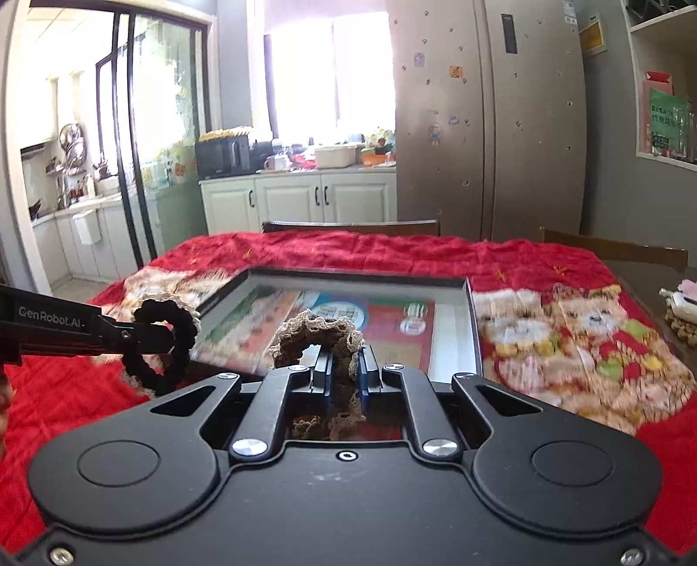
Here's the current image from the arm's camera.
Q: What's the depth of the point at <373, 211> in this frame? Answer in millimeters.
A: 1850 millimeters
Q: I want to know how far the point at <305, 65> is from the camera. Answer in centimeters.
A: 200.7 centimeters
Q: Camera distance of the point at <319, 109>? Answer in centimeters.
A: 212.0 centimeters
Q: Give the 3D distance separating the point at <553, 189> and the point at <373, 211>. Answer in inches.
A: 39.5 inches
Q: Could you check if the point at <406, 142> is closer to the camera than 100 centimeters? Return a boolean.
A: False
